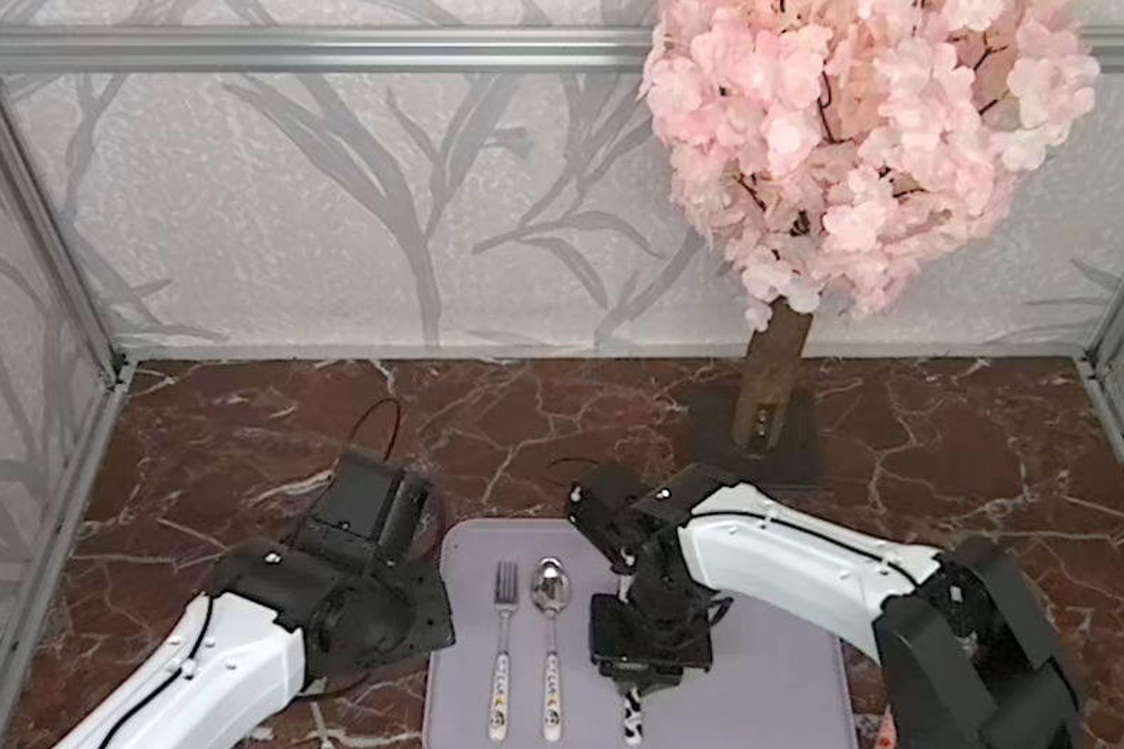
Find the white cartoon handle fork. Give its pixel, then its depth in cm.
(508, 582), 102.9 cm
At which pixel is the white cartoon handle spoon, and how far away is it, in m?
(549, 578), 1.009 m
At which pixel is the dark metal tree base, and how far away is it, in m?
(711, 418), 1.173 m
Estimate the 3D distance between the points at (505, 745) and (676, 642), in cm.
19.2
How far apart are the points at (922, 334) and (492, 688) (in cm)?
68.7
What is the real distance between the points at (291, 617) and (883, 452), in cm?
76.9
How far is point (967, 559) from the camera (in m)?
0.588
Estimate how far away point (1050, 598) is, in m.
1.023
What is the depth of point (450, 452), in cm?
114.8
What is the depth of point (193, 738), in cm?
50.5
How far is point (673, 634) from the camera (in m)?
0.840
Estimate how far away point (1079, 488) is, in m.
1.116
